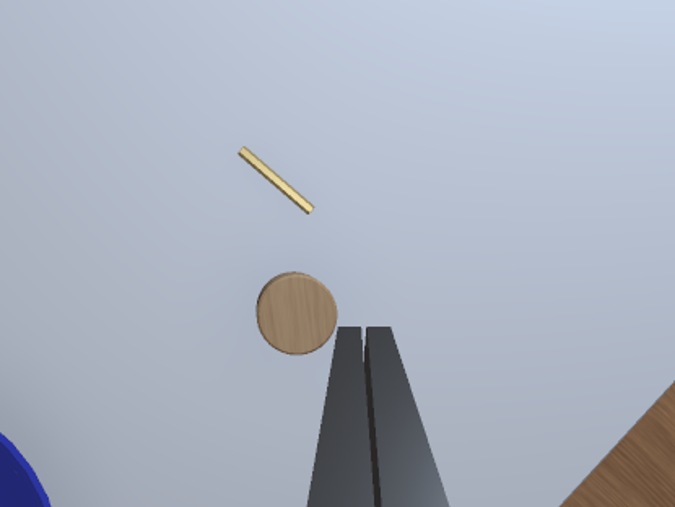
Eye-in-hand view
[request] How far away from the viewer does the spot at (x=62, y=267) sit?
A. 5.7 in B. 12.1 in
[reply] B.
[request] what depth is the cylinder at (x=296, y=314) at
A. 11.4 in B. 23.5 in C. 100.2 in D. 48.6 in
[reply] A.
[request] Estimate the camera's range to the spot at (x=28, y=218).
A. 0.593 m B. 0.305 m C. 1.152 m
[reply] B.
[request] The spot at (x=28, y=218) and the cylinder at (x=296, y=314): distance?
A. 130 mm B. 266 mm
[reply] A.
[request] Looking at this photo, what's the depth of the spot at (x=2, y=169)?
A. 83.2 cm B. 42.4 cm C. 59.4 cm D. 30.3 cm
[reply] D.
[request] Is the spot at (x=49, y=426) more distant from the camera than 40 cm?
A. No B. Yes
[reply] A.
